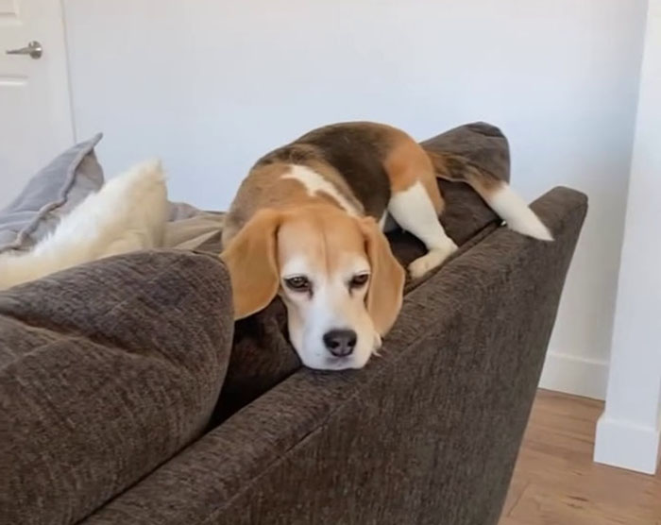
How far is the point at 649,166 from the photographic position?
2213mm

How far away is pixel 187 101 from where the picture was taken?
322 cm

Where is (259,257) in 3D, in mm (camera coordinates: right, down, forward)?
(-92, -7, 1199)

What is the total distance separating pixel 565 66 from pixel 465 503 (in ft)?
5.14

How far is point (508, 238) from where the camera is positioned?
4.86 feet

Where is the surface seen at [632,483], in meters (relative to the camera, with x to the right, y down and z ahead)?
(0.76, 0.56, 2.34)

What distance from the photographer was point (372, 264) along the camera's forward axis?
1.25 meters

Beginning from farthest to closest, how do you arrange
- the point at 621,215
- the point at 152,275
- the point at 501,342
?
the point at 621,215
the point at 501,342
the point at 152,275

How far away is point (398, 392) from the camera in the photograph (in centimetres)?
106

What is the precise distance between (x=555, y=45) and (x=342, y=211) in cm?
149

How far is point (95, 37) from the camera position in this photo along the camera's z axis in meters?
3.34

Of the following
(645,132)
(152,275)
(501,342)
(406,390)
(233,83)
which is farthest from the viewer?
(233,83)

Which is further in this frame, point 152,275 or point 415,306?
point 415,306

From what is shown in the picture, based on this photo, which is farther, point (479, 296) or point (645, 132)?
point (645, 132)

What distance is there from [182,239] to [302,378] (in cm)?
64

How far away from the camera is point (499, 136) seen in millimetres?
1977

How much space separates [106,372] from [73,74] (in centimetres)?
286

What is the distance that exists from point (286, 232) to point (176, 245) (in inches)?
13.6

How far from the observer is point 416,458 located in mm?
1157

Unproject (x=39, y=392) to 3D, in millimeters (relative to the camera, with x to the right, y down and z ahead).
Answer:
(-229, 102, 729)

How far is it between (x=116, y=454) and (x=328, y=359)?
0.32 m

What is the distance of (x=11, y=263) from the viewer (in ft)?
3.53

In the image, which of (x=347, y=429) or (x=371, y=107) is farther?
(x=371, y=107)
